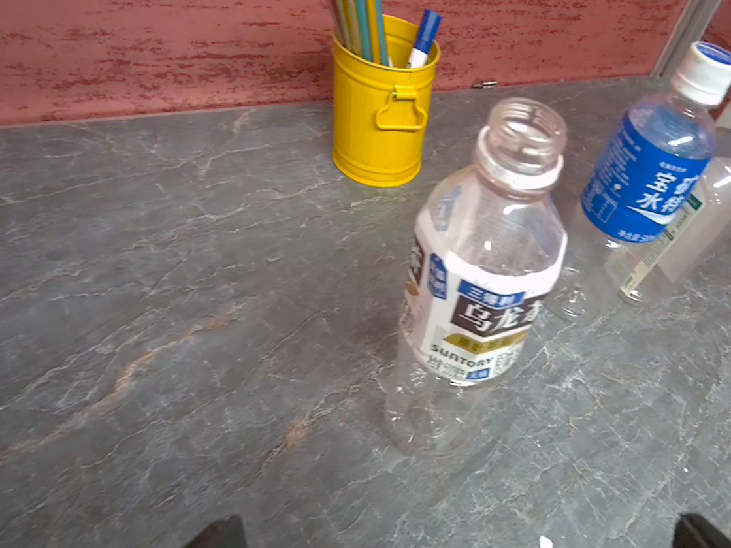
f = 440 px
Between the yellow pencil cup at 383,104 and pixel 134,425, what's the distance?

283 millimeters

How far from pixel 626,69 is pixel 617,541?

742 millimeters

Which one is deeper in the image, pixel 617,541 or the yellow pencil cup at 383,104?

the yellow pencil cup at 383,104

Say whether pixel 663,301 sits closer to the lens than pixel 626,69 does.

yes

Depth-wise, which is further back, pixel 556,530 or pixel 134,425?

pixel 134,425

